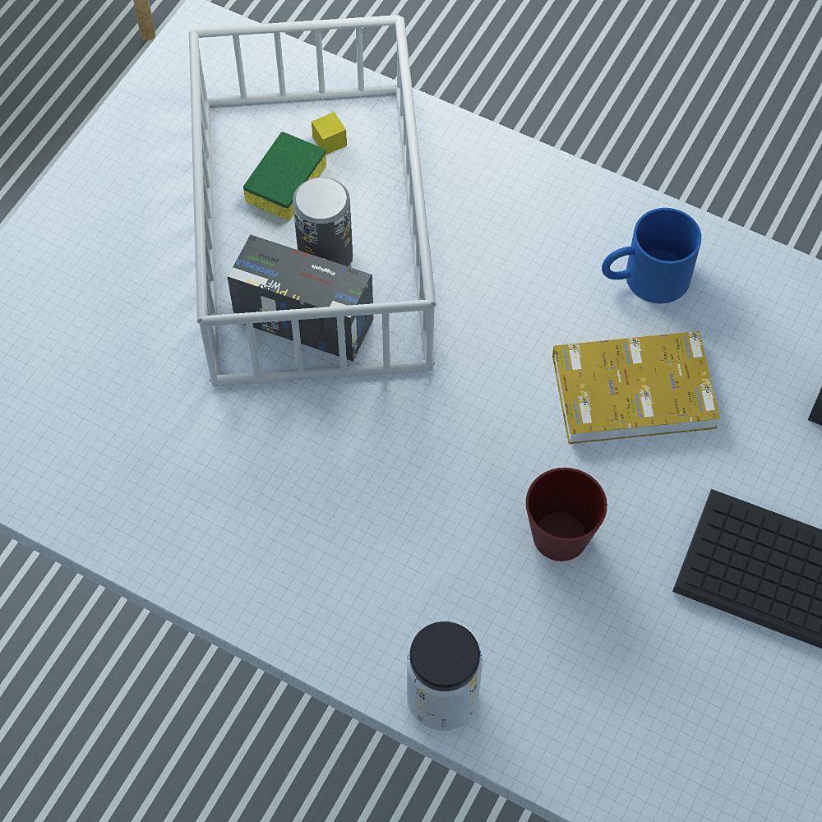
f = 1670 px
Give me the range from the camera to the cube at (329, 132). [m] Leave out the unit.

2.08

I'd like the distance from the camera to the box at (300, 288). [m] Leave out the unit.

1.89

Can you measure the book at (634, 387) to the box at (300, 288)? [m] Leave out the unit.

0.40

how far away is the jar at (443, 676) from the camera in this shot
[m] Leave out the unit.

1.63

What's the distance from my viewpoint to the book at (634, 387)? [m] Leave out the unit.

1.91

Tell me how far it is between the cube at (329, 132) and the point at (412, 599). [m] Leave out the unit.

0.62

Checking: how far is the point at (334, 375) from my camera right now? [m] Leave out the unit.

1.94

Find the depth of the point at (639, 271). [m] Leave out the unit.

1.96

